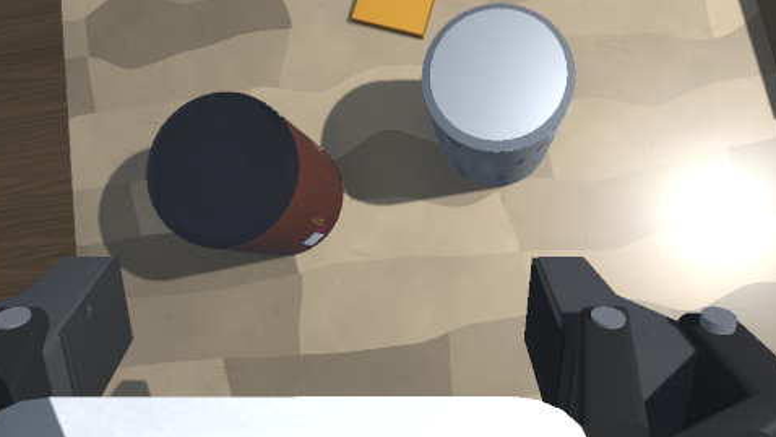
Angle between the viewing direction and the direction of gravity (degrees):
9
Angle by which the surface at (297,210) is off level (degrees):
90
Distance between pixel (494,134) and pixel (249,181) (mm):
113
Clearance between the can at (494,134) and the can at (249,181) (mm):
62
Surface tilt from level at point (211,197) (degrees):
0
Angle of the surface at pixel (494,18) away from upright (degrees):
89
